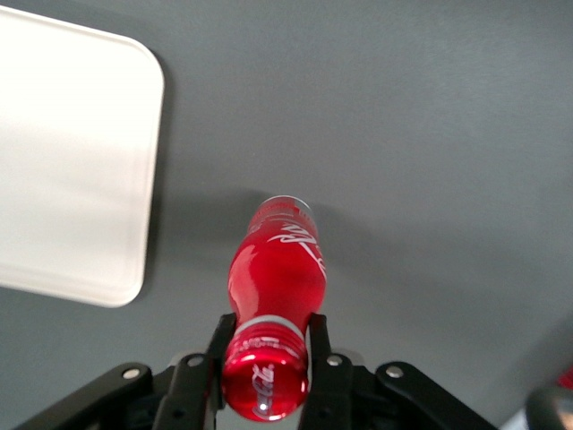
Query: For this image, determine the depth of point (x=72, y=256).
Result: about 35.7 cm
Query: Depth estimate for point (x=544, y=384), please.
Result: about 41.4 cm
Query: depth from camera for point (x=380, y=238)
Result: about 35.6 cm
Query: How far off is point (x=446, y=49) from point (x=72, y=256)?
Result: about 41.6 cm
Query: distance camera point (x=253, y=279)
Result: about 16.0 cm
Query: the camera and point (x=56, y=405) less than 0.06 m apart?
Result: no
